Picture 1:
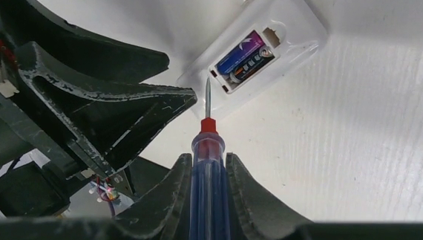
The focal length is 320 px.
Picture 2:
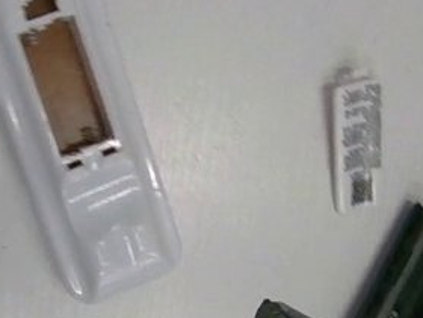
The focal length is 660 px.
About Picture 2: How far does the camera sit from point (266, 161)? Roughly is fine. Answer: 11 inches
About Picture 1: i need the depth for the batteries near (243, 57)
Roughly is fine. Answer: 9 inches
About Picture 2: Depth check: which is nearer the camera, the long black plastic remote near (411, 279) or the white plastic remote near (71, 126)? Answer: the white plastic remote
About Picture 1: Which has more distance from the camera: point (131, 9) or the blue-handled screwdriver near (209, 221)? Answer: point (131, 9)
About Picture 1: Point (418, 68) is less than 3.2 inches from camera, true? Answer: nope
